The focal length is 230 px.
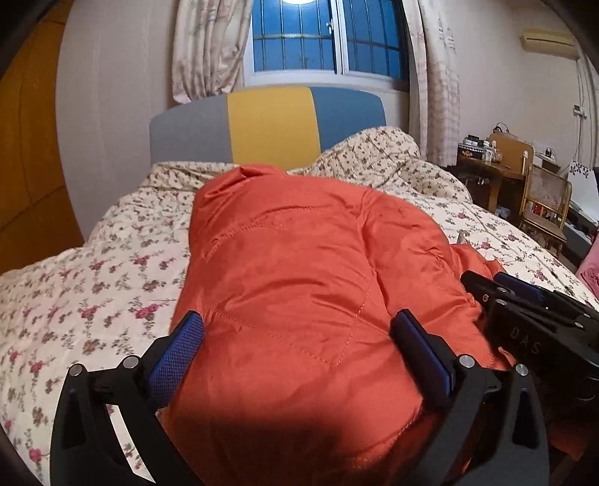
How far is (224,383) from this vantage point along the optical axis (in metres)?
0.08

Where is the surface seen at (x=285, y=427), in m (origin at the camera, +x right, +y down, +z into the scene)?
(-0.005, 0.066, 0.066)

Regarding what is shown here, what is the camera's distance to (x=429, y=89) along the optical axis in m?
0.94

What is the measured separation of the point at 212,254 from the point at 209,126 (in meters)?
0.94

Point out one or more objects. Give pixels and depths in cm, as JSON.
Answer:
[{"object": "orange padded jacket", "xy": [299, 283], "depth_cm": 10.8}, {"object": "striped headboard", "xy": [270, 123], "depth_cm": 86.8}]

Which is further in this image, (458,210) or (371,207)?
(458,210)

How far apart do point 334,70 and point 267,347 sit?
5.109 feet

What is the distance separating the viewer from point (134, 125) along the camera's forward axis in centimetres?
94.0

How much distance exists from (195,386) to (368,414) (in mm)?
71

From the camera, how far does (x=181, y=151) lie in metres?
0.83

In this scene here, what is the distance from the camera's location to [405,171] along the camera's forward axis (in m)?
0.90

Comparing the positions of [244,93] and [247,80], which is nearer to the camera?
[244,93]

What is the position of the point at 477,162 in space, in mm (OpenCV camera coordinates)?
(1164, -575, 1086)

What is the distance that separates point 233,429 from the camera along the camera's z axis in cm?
6.6

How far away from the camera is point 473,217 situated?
37.2 cm

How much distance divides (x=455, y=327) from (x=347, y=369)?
6.9cm

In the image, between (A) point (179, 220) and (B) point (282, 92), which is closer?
(A) point (179, 220)

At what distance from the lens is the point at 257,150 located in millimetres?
883
